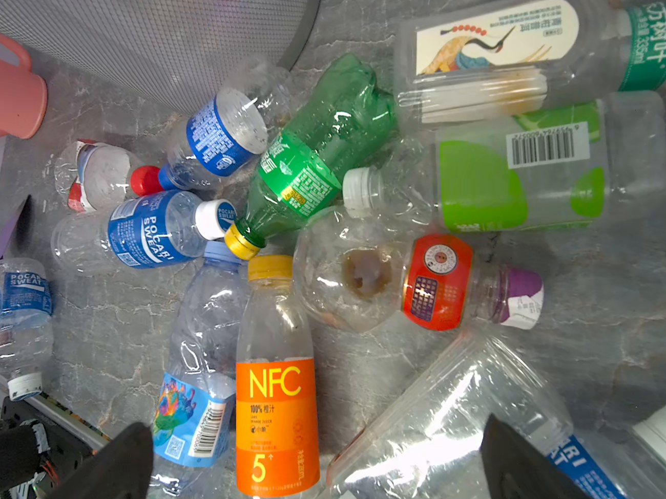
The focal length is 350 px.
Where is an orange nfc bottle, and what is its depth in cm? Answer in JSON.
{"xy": [278, 470], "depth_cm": 21.9}
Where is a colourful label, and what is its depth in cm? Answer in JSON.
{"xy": [275, 387], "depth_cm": 23.0}
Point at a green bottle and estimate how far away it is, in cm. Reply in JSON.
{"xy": [344, 123], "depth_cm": 23.1}
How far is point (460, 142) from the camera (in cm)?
18.9
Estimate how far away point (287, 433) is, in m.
0.23
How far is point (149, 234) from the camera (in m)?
0.29
